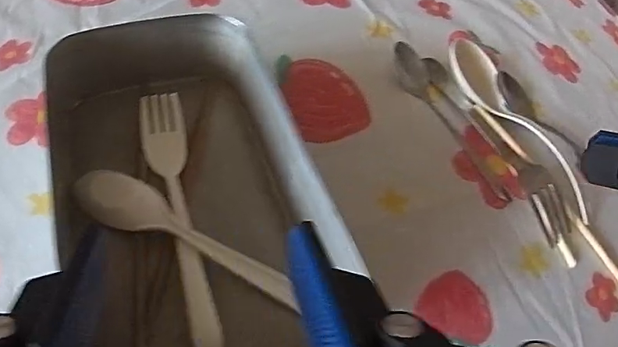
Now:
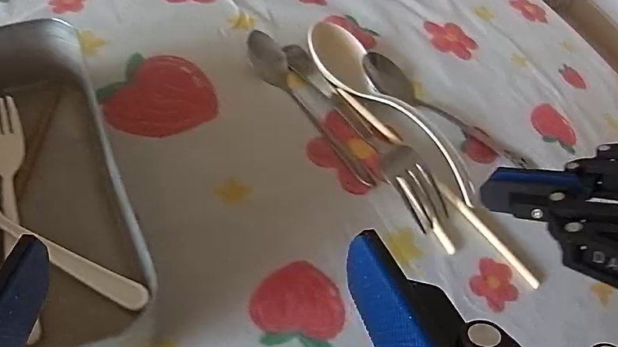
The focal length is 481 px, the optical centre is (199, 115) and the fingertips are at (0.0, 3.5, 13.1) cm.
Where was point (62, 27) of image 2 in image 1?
[226, 24]
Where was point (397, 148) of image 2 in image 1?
[528, 166]
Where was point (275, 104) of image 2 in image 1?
[420, 115]
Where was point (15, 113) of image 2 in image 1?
[178, 111]
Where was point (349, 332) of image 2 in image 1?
[494, 338]
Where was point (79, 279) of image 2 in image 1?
[256, 285]
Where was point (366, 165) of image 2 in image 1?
[503, 181]
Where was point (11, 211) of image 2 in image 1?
[182, 215]
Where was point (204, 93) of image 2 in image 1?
[355, 101]
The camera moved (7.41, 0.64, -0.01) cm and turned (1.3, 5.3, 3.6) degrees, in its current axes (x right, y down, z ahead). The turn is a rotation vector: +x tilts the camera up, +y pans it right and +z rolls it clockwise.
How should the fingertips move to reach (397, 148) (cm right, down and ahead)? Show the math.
In image 1: (528, 166)
Lens distortion: too large to triangulate
Depth ~ 27.6 cm
Right of the camera ~ 12.1 cm
Down from the camera ~ 2.0 cm
From the fingertips = (right, down, depth) - fingertips = (12.1, 2.0, 27.6) - (0.0, 3.5, 13.1) = (12.1, -1.5, 14.5) cm
Between the fingers? no
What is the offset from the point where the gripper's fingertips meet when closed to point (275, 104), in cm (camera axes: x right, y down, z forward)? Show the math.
In image 1: (420, 115)
Lens distortion: too large to triangulate
Depth ~ 32.6 cm
Right of the camera = (x - centre x) * depth / focal length = (275 - 199) * 32.6 / 481 = 5.2 cm
Down from the camera = (y - centre y) * depth / focal length = (104 - 115) * 32.6 / 481 = -0.7 cm
From the fingertips = (right, down, depth) - fingertips = (5.2, -0.7, 32.6) - (0.0, 3.5, 13.1) = (5.2, -4.2, 19.5) cm
Between the fingers? no
